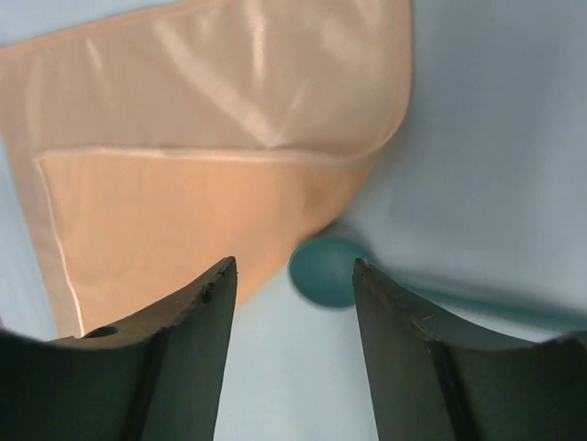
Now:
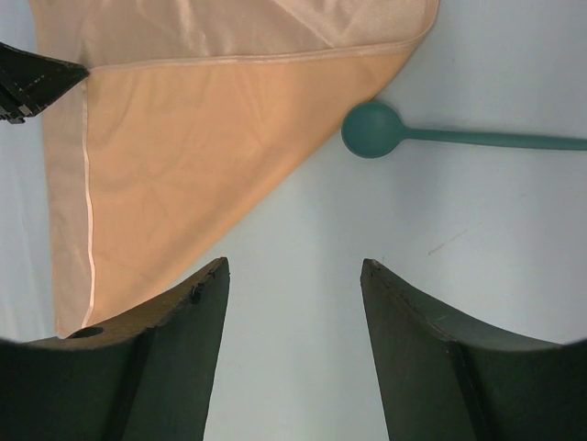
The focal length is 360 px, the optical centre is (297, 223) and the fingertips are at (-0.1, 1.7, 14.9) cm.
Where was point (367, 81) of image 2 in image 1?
[316, 202]
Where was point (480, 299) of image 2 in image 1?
out of view
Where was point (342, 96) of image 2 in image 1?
[288, 216]
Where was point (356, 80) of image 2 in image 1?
[302, 198]
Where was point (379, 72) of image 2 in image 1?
[329, 191]
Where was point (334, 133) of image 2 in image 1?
[280, 268]
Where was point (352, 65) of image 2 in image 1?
[295, 176]
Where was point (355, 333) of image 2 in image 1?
out of view
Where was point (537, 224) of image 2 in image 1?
out of view
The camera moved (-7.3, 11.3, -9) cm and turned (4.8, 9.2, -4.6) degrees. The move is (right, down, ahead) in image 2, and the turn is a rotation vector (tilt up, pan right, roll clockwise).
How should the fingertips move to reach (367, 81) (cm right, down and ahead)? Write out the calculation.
Same point in image 1: (316, 202)
Lens distortion: small
Corrected for the turn = (316, 202) rotated by (-4.8, -9.2, 4.6) degrees = (258, 231)
Disparity in y = 231 - 81 = 150 px
Pixels from centre = 231 - 223 = 8 px
Depth = (focal length · move down - pixels from centre · move ahead) / disparity = (360 · 11.3 - 8 · (-9)) / 150 = (4068 - (-72)) / 150 = 4140 / 150 = 27.6 cm
Right of the camera = (x - centre x) · depth / focal length = (367 - 297) · 27.6 / 360 = 5.4 cm
Down from the camera = (y - centre y) · depth / focal length = (81 - 223) · 27.6 / 360 = -10.9 cm
From the fingertips = (right, down, depth) - fingertips = (5.4, -10.9, 27.6) - (-0.1, 1.7, 14.9) = (5.5, -12.6, 12.7) cm
Would the fingertips close on that exact spot? no
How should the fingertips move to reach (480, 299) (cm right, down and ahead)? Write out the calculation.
Same point in image 1: out of view, so can't triangulate
Estimated depth ≈ 26.6 cm
Right of the camera = (x - centre x) · depth / focal length = (480 - 297) · 26.6 / 360 = 13.5 cm
Down from the camera = (y - centre y) · depth / focal length = (299 - 223) · 26.6 / 360 = 5.6 cm
From the fingertips = (right, down, depth) - fingertips = (13.5, 5.6, 26.6) - (-0.1, 1.7, 14.9) = (13.6, 3.9, 11.7) cm
Would the fingertips close on that exact spot? no
